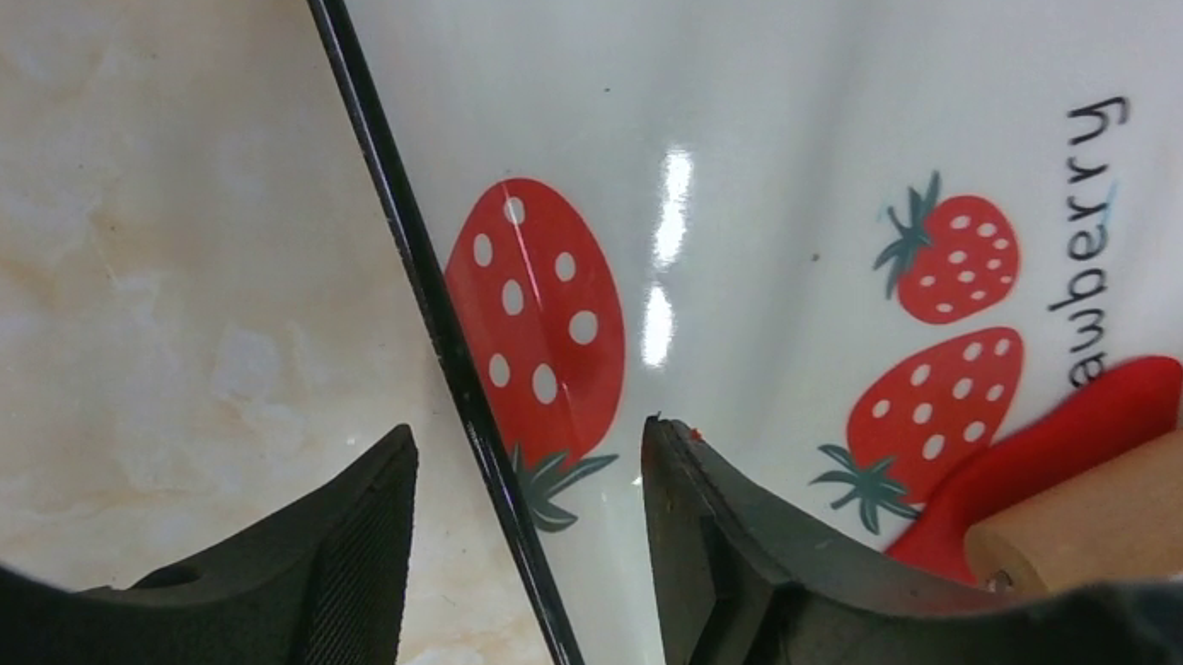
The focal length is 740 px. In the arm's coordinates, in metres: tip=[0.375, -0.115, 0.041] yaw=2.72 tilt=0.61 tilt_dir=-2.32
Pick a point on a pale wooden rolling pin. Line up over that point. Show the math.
Pale wooden rolling pin: at (1148, 514)
Where the gripper would land: (521, 402)
Error right in the picture ≈ 0.157 m
Error up in the picture ≈ -0.033 m
Picture right, in the arm's axes = (cos(yaw), sin(yaw)) = (cos(2.72), sin(2.72)) = (-0.912, 0.409)
Picture up, in the arm's axes = (-sin(yaw), cos(yaw)) = (-0.409, -0.912)
Move = error right * picture right + error up * picture up = 0.157 * (-0.912, 0.409) + (-0.033) * (-0.409, -0.912) = (-0.130, 0.094) m
Goal = tip + move = (0.375, -0.115) + (-0.130, 0.094) = (0.245, -0.021) m
Length of the move = sqrt((-0.130)^2 + 0.094^2) = 0.160 m
Lined up before the move (within 0.02 m)? 0.160 >= 0.02, so no
